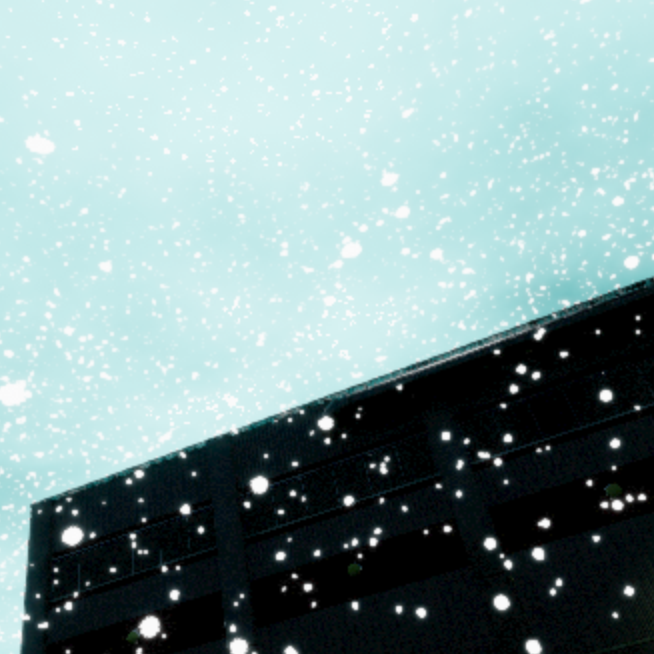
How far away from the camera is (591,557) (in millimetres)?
17665

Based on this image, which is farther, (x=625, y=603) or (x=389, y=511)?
(x=389, y=511)

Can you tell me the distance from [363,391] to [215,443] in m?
6.27

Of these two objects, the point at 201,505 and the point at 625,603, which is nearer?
the point at 625,603

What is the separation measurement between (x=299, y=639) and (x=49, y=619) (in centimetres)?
981

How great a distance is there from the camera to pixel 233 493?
2233 centimetres

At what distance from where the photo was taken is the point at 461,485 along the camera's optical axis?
64.8ft

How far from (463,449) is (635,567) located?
5.69 metres

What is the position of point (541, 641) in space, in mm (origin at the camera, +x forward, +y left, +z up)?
(16948, -5738, -8592)

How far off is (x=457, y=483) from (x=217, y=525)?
8388mm

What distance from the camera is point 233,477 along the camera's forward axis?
22678mm

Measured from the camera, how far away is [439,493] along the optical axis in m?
20.1

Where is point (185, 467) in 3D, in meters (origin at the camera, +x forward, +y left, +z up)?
(23.87, 5.40, -5.54)

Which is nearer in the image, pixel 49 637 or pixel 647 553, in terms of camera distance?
pixel 647 553

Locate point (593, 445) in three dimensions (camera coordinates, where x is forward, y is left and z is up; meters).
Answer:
(19.30, -7.97, -3.73)

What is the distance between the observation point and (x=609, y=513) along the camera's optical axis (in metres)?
18.1

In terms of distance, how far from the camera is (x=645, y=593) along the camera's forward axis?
1677 centimetres

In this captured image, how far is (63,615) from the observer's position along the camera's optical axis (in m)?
22.2

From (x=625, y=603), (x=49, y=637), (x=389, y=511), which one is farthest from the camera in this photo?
(x=49, y=637)

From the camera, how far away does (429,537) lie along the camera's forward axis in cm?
1943

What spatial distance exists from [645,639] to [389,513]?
7.63 metres

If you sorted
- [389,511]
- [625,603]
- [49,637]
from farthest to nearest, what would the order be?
[49,637] → [389,511] → [625,603]

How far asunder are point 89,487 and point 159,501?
3434 mm
